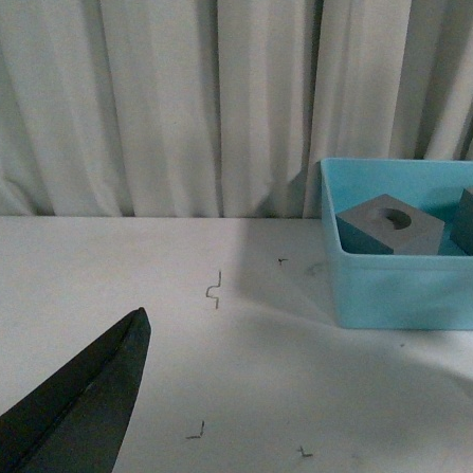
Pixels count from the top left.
Is the fingertip distance to the box at (x=443, y=293) shorter than 10 cm?

Nope.

